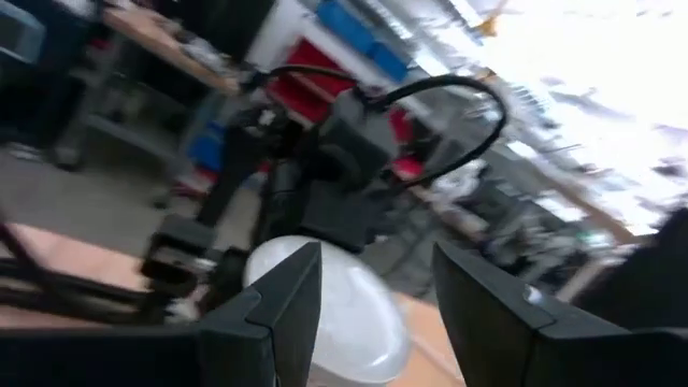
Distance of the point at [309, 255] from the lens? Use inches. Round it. about 4 inches
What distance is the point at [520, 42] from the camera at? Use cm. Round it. about 385 centimeters
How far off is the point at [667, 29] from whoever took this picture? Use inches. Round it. about 110 inches
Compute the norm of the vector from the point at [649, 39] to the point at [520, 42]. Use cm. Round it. about 118 centimeters
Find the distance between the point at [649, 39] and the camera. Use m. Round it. about 2.94 meters
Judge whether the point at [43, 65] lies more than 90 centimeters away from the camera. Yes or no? yes
